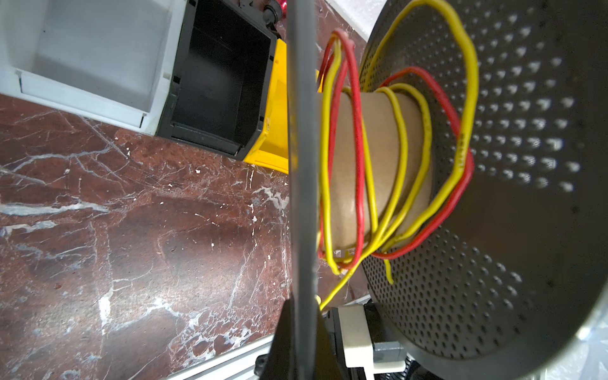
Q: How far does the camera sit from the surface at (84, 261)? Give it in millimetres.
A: Depth: 254 mm.
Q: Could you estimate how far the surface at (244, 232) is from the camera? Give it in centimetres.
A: 38.9 cm from the camera.
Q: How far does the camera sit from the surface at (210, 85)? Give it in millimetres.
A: About 337 mm.
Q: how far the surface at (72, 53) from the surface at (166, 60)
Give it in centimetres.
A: My estimate is 10.9 cm.
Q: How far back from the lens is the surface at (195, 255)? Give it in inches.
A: Estimated at 13.2 in.
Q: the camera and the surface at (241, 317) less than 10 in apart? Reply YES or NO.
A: NO.
